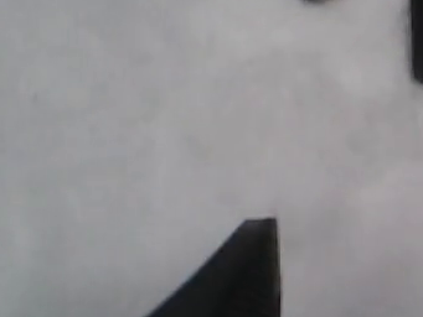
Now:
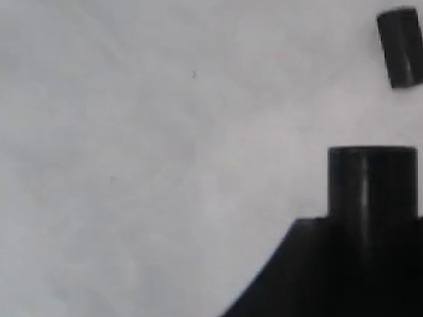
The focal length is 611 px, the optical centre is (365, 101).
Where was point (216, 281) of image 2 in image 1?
[143, 271]
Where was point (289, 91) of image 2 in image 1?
[295, 44]
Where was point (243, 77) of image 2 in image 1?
[243, 10]
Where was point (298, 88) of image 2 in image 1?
[305, 44]
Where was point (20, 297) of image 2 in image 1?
out of view
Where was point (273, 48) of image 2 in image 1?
out of view
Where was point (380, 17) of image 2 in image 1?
out of view
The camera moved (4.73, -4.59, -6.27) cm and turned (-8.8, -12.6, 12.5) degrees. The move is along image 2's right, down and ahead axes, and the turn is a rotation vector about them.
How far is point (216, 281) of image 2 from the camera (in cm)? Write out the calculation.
Match in image 1: (143, 271)
Lens distortion: small
Corrected for the turn = (143, 271) rotated by (8.8, 12.6, -12.5) degrees = (318, 194)
Shift in x = 318 - 216 = 102 px
Pixels from centre = 318 - 365 = -47 px
Depth = (focal length · move right - pixels from centre · move ahead) / shift = (611 · 4.73 - (-47) · (-6.27)) / 102 = (2890.03 - 294.69) / 102 = 2595.34 / 102 = 25.4 cm
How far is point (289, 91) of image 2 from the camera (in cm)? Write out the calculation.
Match in image 1: (295, 44)
Lens distortion: small
Corrected for the turn = (295, 44) rotated by (8.8, 12.6, -12.5) degrees = (408, -50)
Shift in y = -50 - 91 = -141 px
Pixels from centre = -50 - 101 = -151 px
Depth = (focal length · move down - pixels from centre · move ahead) / shift = (611 · (-4.59) - (-151) · (-6.27)) / (-141) = (-2804.49 - 946.77) / (-141) = -3751.26 / (-141) = 26.6 cm
